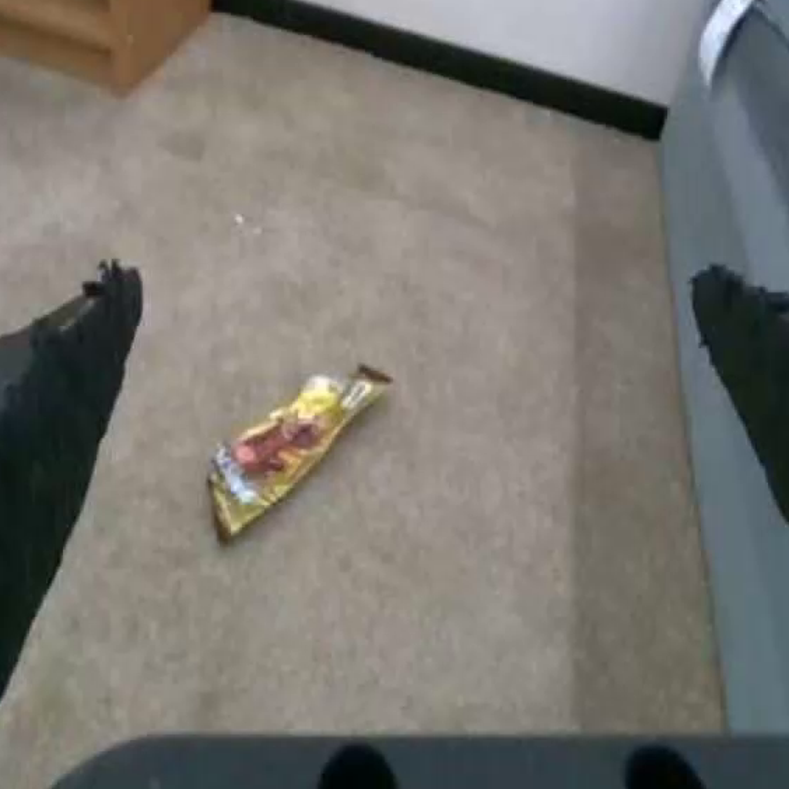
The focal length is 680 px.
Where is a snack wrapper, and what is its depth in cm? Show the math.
Position in the image: (274, 455)
Endpoints: (212, 503), (380, 372)
Size in pixels = √((380 - 212)² + (503 - 372)²) = 213 px
Physical size ≈ 19.2 cm
Depth = focal length × physical size / size in pixels = 680 × 19.2 / 213 = 61.3 cm
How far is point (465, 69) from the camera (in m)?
1.205
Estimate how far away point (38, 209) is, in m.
0.821
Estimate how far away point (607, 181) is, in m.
1.062
